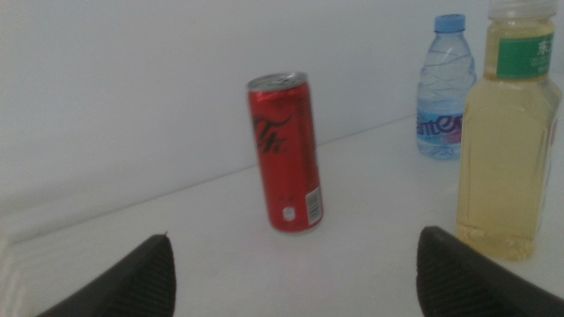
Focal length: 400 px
In the camera view, is neither 'the gripper is right of the yellowish tea bottle at pixel (506, 132)' nor 'the yellowish tea bottle at pixel (506, 132) is left of the gripper' false? No
Imagine arms parked at each side of the frame. Which arm, right or left, would need to stretch less to reach the yellowish tea bottle at pixel (506, 132)? Right
